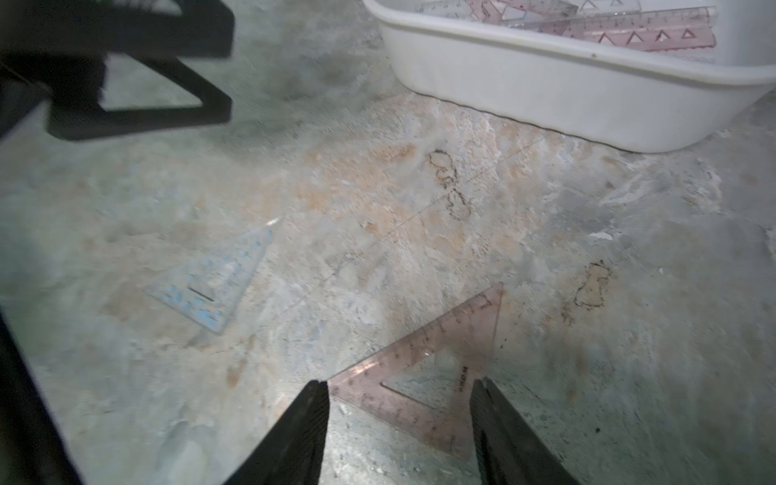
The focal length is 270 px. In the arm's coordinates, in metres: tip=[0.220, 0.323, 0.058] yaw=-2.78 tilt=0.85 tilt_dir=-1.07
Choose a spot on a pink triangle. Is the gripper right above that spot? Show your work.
Pink triangle: at (423, 336)
Spot straight below the gripper: (412, 380)
Offset right in the image ≈ 0.006 m
Offset up in the image ≈ 0.022 m
Image right, in the arm's axes = (cos(yaw), sin(yaw)) = (cos(-2.78), sin(-2.78)) = (-0.935, -0.354)
Image up, in the arm's axes = (-sin(yaw), cos(yaw)) = (0.354, -0.935)
Move = offset right × image right + offset up × image up = 0.006 × (-0.935, -0.354) + 0.022 × (0.354, -0.935) = (0.002, -0.023) m
Goal = tip + move = (0.220, 0.323) + (0.002, -0.023) = (0.222, 0.300) m
Distance to move = √(0.002² + (-0.023)²) = 0.023 m
Lined up (within 0.02 m)? 0.023 ≥ 0.02, so no
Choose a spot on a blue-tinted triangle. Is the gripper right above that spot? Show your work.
Blue-tinted triangle: at (218, 281)
Spot straight below the gripper: (412, 380)
Offset right in the image ≈ -0.138 m
Offset up in the image ≈ 0.056 m
Image right, in the arm's axes = (cos(yaw), sin(yaw)) = (cos(-2.78), sin(-2.78)) = (-0.935, -0.354)
Image up, in the arm's axes = (-sin(yaw), cos(yaw)) = (0.354, -0.935)
Move = offset right × image right + offset up × image up = -0.138 × (-0.935, -0.354) + 0.056 × (0.354, -0.935) = (0.149, -0.004) m
Goal = tip + move = (0.220, 0.323) + (0.149, -0.004) = (0.369, 0.319) m
Distance to move = √(0.149² + (-0.004)²) = 0.149 m
Lined up (within 0.02 m)? 0.149 ≥ 0.02, so no
